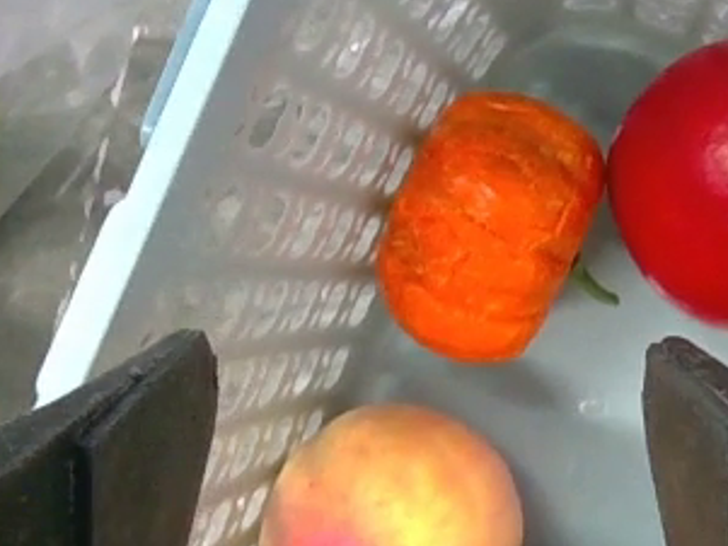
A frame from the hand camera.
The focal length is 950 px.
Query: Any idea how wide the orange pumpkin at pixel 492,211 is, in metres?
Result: Just about 0.052 m.
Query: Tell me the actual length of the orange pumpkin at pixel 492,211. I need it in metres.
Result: 0.076 m end to end.
